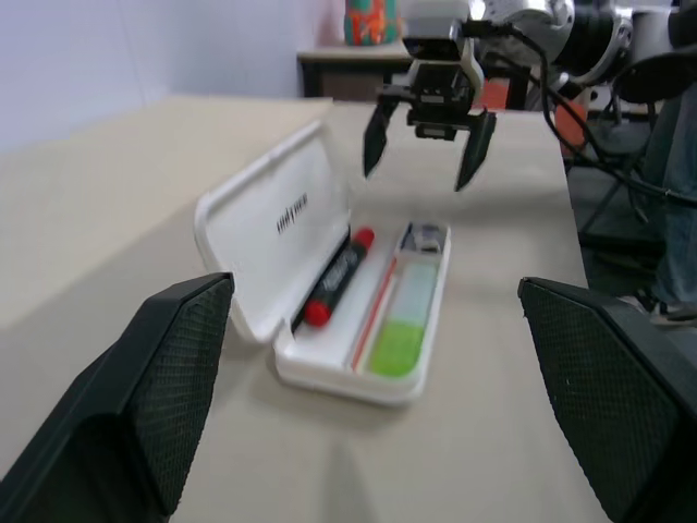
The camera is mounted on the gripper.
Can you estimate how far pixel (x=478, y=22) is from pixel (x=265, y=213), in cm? 21.8 centimeters
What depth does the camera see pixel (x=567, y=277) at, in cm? 33.0 centimeters
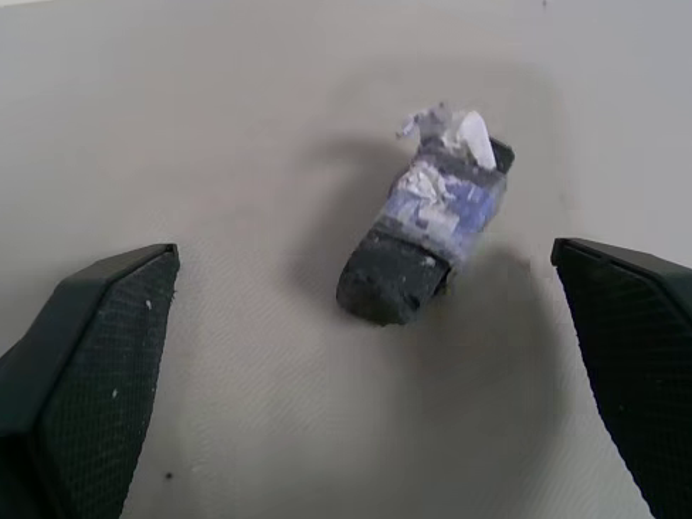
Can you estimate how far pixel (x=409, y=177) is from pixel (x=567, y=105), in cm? 5.9 centimeters
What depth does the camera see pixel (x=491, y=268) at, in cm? 10.9 centimeters
